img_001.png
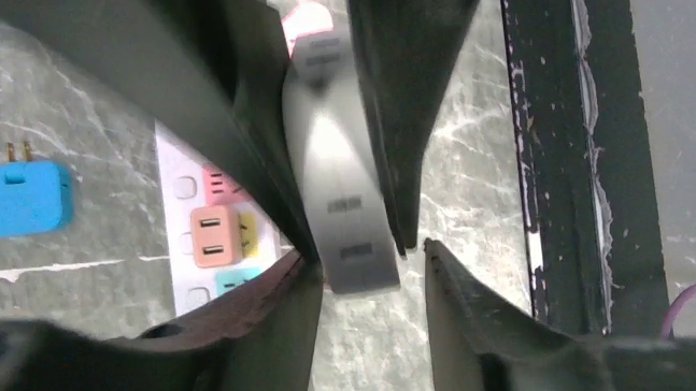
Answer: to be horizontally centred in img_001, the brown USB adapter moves right.
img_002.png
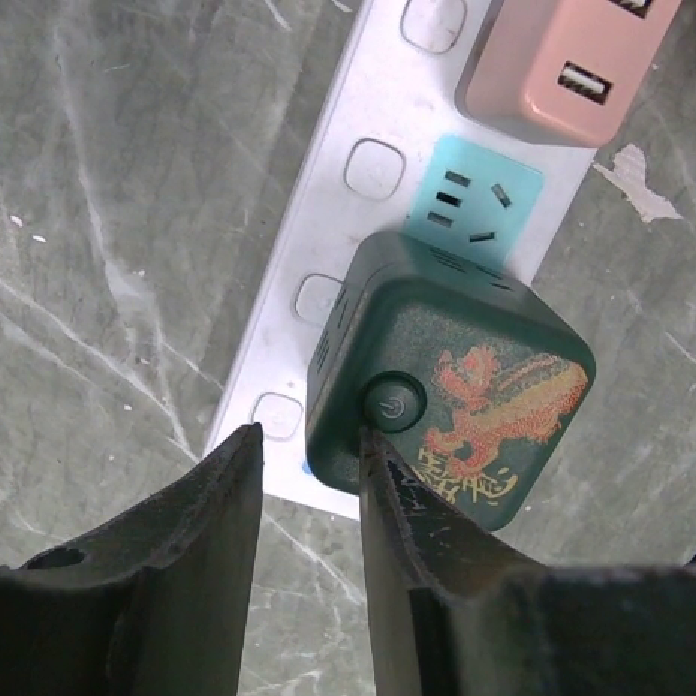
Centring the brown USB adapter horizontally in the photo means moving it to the left.
